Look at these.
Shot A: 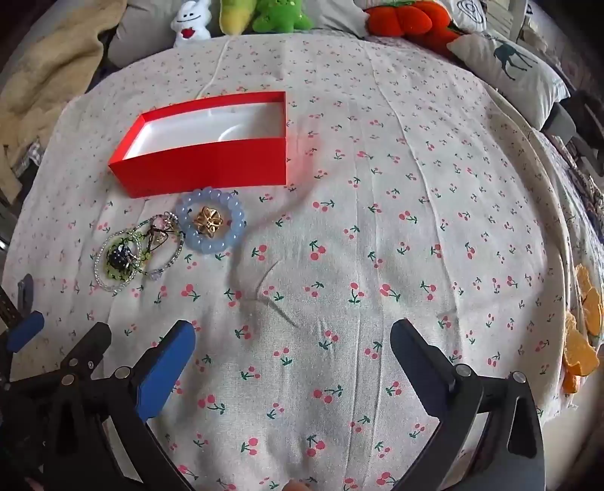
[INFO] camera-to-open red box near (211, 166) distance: 189 mm
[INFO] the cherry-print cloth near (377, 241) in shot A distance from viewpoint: 188 mm
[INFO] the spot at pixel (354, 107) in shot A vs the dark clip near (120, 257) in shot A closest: the dark clip near (120, 257) in shot A
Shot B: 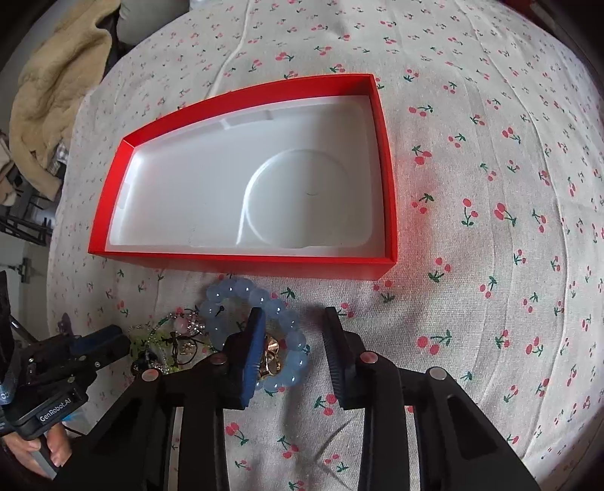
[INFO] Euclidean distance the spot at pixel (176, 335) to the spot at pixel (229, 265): 87 mm
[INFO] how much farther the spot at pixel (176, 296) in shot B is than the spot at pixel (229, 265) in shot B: 49 mm
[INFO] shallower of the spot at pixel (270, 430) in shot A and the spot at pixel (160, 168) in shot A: the spot at pixel (270, 430) in shot A
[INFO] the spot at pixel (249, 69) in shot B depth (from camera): 168 mm
